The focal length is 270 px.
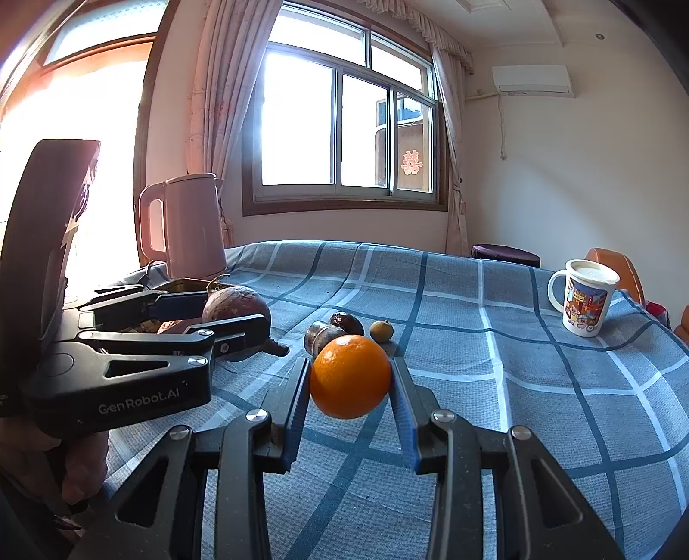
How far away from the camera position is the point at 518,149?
178.3 centimetres

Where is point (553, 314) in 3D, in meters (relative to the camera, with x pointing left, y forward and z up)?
(-0.344, 0.342, -0.030)

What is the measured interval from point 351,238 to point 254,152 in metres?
0.811

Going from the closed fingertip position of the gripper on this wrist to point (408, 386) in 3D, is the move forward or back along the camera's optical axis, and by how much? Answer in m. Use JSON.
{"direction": "back", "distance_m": 0.037}

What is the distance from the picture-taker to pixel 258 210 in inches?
48.69

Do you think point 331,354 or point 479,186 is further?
point 479,186

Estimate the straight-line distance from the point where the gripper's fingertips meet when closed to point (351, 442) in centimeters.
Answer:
7.3

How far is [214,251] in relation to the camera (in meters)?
0.502

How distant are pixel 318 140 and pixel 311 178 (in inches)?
10.20

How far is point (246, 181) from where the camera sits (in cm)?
115.0

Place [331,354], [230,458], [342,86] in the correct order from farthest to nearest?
[342,86] > [331,354] > [230,458]

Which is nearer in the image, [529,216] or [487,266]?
[487,266]

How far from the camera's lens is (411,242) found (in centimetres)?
205.1

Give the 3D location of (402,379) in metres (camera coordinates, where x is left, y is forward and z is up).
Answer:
(-0.022, 0.098, -0.032)

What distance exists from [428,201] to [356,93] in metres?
1.114

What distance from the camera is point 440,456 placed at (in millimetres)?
61

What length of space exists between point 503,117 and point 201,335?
2851mm

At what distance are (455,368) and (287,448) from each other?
0.714 feet

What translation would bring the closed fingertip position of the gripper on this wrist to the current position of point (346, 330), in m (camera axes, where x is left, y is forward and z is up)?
(0.002, 0.141, 0.002)

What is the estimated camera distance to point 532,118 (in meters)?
1.545

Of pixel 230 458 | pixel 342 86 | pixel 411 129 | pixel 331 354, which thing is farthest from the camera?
pixel 411 129

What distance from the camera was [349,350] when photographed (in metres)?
0.108

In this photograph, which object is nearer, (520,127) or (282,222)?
(282,222)

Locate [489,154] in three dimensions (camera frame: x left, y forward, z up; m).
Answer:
(-1.378, 2.016, 1.375)

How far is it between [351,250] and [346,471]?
1.383 feet

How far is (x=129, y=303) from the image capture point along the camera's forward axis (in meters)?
0.123

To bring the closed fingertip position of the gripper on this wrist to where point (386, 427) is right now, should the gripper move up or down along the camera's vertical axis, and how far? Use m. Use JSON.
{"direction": "down", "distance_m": 0.060}
